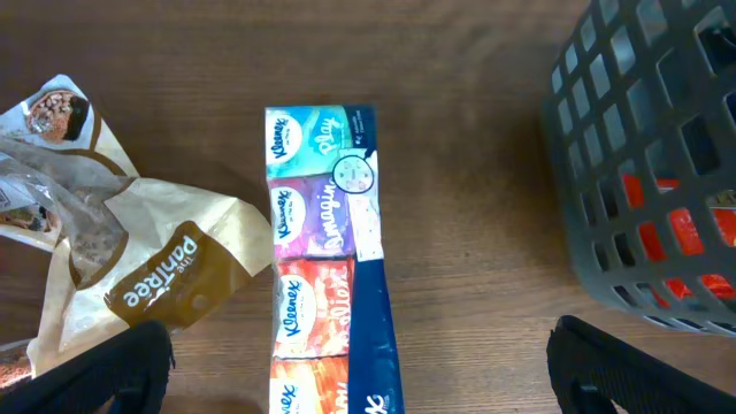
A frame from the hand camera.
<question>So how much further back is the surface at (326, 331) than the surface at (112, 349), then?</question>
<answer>13.2 cm.</answer>
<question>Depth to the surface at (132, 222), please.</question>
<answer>22.8 cm.</answer>
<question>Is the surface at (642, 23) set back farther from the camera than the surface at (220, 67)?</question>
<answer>No.</answer>
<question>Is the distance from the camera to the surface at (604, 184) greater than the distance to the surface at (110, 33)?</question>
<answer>No.</answer>
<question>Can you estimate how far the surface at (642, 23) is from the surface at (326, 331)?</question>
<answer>22.7 cm.</answer>
